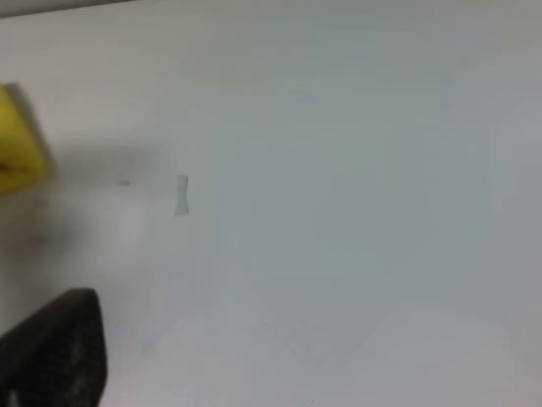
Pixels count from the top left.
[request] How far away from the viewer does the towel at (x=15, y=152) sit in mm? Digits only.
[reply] 480
